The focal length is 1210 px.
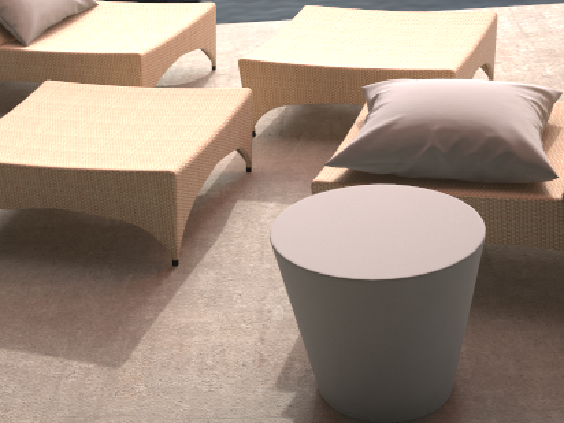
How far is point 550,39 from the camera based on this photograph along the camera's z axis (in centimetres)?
517

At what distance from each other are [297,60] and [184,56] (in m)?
1.18

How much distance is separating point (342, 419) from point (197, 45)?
2395mm

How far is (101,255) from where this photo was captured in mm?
3609

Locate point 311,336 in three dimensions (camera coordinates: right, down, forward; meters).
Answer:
(0.06, 0.27, 2.75)

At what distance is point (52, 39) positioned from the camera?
4748 millimetres

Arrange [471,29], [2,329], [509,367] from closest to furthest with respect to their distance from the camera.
[509,367] → [2,329] → [471,29]

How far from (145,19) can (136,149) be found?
1432 millimetres

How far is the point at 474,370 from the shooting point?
296 centimetres

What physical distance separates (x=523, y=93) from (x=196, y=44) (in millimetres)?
1801

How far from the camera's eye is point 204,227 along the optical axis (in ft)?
12.3

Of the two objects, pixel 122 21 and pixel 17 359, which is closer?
pixel 17 359

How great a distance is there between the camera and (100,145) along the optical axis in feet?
12.0

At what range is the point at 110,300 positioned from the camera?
3.36 meters

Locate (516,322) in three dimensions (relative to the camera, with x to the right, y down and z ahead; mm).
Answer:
(577, 265, 3144)

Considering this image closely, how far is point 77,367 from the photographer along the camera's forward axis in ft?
10.1

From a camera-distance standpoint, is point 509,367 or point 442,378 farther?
point 509,367

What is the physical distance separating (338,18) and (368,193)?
1893 mm

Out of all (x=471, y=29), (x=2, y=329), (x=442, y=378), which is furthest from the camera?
(x=471, y=29)

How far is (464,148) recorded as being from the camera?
3.18 meters

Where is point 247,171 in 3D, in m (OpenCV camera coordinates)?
(-0.12, -0.13, 4.09)

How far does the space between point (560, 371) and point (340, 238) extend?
0.63 m
